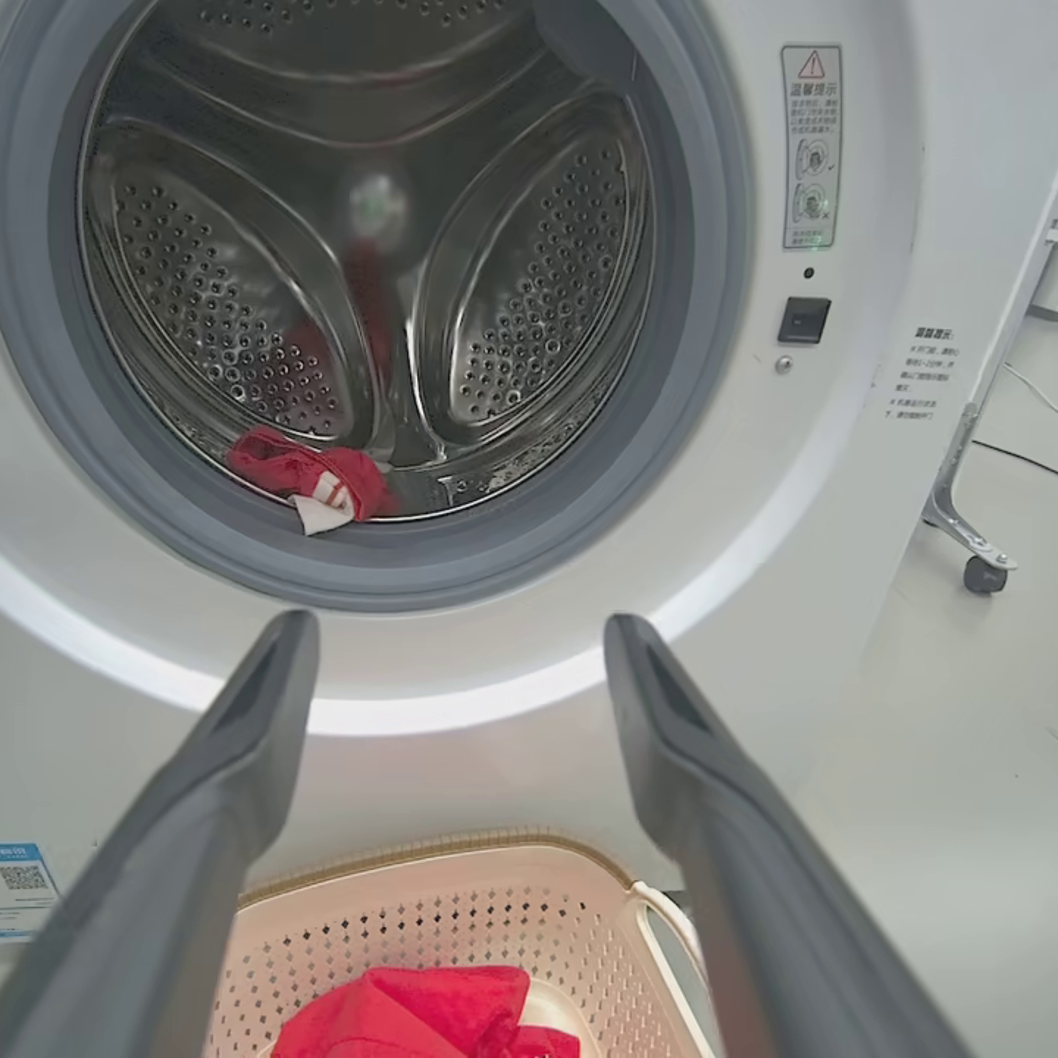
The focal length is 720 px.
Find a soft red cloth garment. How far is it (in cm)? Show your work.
Location: (287, 468)
Edge pixels: (234, 445), (385, 494)
Size in pixels = sqrt((385 - 234)**2 + (494 - 445)**2) = 159 px
True size ~ 9.7 cm
Distance from the camera = focal length * true size / size in pixels = 720 * 9.7 / 159 = 43.9 cm
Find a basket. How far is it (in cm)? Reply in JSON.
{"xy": [522, 901], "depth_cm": 44.0}
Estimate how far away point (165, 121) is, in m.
0.548
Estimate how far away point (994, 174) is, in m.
0.283
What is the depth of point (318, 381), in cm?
66.3
